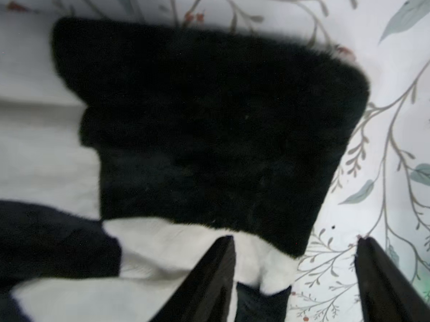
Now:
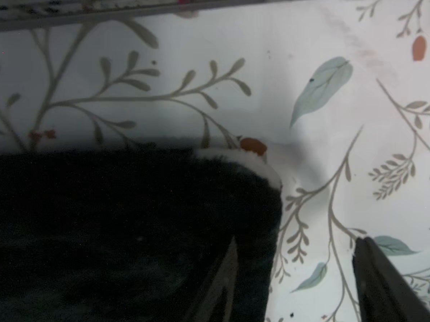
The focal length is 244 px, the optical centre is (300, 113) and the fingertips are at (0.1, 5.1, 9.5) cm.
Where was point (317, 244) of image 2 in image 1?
[371, 161]
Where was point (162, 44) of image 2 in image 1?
out of view
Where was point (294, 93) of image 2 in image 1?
[390, 12]
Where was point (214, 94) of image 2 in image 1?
[329, 2]
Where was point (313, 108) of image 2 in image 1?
[401, 29]
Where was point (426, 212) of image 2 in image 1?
out of view
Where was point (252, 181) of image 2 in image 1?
[351, 77]
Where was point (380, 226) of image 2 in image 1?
[427, 154]
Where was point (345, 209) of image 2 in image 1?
[402, 130]
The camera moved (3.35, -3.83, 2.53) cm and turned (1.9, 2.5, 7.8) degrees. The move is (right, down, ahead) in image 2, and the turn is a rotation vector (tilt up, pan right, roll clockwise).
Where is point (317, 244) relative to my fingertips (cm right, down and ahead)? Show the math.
Match in image 1: (371, 161)
Lens distortion: small
With the camera's turn undone = (371, 161) rotated by (-1.9, -2.5, -7.8) degrees = (366, 159)
Parallax in y = 159 - 244 = -85 px
Pixels from centre = 159 - 113 = 46 px
Depth = (focal length * move down - pixels from centre * move ahead) / parallax = (244 * (-3.83) - 46 * 2.53) / (-85) = (-934.52 - 116.38) / (-85) = -1050.9 / (-85) = 12.4 cm
Right of the camera ~ 0.9 cm
Down from the camera ~ 6.3 cm
Offset = (right, down, depth) - fingertips = (0.9, 6.3, 12.4) - (0.1, 5.1, 9.5) = (0.8, 1.2, 2.9) cm
Is that point where the fingertips would close? no
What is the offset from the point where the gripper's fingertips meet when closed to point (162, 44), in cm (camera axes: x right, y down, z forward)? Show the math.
Match in image 1: out of view, so can't triangulate
Depth ~ 8.0 cm
Right of the camera ~ -4.5 cm
Down from the camera ~ -2.1 cm
Offset = (right, down, depth) - fingertips = (-4.5, -2.1, 8.0) - (0.1, 5.1, 9.5) = (-4.6, -7.2, -1.5) cm
Is that point where the fingertips would close? no
